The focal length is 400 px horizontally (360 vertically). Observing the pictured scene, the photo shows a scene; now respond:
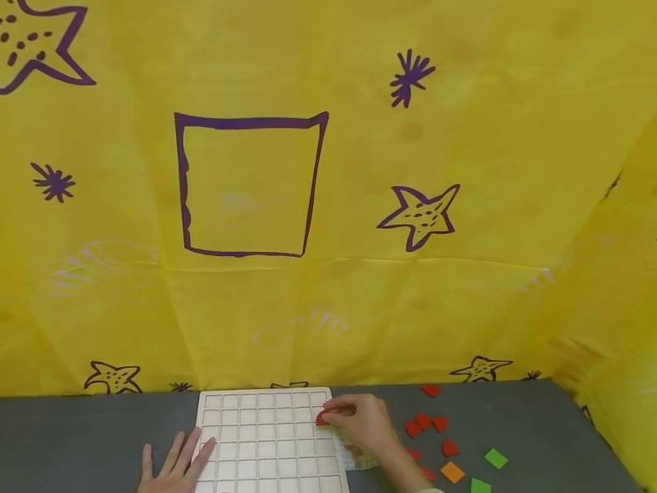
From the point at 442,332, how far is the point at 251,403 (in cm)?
34.1

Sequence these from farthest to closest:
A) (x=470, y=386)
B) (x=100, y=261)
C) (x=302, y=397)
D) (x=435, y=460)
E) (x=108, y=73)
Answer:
(x=470, y=386) > (x=302, y=397) > (x=435, y=460) > (x=100, y=261) > (x=108, y=73)

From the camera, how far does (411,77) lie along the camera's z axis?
1.299 feet

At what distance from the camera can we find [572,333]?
0.683m

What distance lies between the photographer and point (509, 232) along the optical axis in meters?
0.537

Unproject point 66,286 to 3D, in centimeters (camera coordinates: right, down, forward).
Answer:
(-34.1, 5.8, 48.1)

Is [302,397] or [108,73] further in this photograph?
[302,397]

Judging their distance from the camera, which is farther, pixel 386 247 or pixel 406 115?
pixel 386 247

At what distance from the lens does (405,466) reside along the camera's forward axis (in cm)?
47.3

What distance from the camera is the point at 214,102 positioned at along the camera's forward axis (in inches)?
14.20

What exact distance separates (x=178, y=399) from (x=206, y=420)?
0.227 ft

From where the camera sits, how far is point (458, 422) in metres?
0.659

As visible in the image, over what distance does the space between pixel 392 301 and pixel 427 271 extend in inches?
2.93

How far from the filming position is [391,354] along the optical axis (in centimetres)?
67.7

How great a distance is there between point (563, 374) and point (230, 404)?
23.97 inches

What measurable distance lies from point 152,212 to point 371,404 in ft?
1.332

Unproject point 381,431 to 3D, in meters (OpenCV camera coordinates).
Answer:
(0.069, 0.272, 0.518)

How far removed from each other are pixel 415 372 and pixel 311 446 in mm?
234

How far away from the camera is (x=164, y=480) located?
50.0 cm

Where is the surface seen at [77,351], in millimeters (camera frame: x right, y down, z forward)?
(-385, 179, 561)

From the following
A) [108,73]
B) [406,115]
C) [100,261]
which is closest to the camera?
[108,73]

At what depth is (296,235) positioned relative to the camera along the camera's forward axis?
18.14 inches
